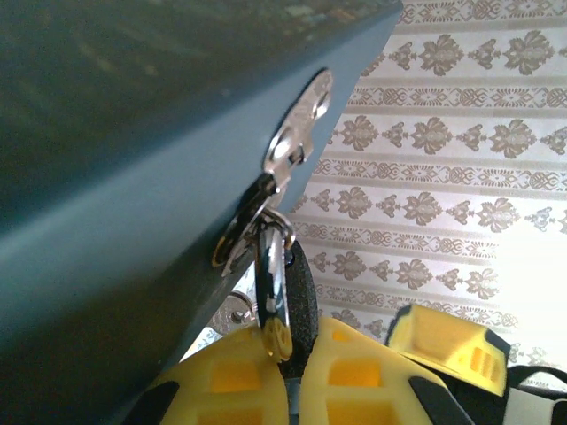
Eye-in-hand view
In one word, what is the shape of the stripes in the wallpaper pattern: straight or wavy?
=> Straight
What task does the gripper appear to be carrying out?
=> Pulling a metal handle
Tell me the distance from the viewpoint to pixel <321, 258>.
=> roughly 76.7 cm
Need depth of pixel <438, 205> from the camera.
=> roughly 67.1 cm
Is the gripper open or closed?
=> The gripper is almost fully closed.
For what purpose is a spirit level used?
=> Checking whether a surface is level
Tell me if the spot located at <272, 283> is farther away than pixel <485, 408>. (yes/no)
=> no
